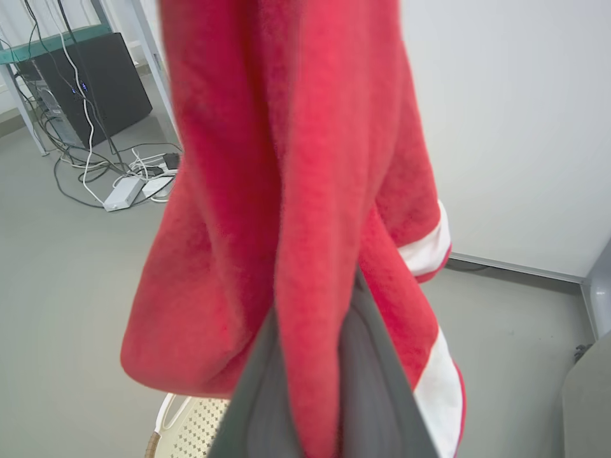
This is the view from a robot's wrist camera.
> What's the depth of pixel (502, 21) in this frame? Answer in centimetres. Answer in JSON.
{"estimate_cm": 40.4}
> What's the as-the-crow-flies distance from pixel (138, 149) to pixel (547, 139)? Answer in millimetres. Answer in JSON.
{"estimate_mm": 1662}
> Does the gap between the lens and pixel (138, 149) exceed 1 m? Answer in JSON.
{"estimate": true}
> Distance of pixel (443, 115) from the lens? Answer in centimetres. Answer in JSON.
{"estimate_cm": 52.0}
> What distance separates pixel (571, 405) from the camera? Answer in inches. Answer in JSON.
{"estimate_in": 15.0}
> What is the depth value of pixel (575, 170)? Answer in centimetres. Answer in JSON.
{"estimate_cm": 47.9}
